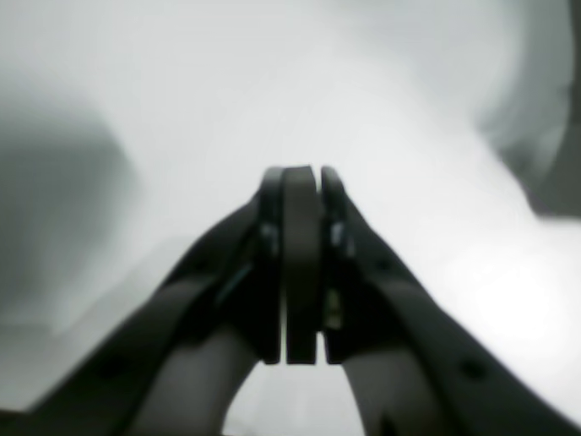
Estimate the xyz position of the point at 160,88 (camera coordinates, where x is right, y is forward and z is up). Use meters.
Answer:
(-0.054, 0.191, 0.054)

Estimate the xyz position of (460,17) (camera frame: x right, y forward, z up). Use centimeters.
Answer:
(7.8, 20.5, 9.2)

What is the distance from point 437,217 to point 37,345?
0.18 metres

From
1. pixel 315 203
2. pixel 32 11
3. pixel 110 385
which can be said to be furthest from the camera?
pixel 32 11

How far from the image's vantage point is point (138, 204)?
0.19 m

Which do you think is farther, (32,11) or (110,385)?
(32,11)

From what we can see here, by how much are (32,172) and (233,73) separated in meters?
0.09

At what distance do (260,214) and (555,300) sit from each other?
0.18m

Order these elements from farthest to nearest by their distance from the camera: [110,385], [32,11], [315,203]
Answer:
[32,11]
[315,203]
[110,385]

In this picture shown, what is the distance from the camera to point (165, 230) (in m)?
0.19

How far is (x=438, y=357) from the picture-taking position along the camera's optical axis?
66 millimetres

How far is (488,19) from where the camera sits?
0.21 meters

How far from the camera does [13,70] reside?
0.18 m

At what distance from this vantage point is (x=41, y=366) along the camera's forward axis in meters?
0.19

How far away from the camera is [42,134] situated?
0.19m

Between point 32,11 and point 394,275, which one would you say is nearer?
point 394,275

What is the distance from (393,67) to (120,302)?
156 mm

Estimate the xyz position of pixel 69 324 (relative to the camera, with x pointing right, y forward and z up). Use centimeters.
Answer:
(-9.1, 19.2, -4.4)

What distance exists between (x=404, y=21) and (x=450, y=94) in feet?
0.13

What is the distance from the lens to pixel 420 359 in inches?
2.60

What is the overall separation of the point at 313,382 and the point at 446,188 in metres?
0.10

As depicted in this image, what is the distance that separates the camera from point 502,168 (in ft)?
0.69
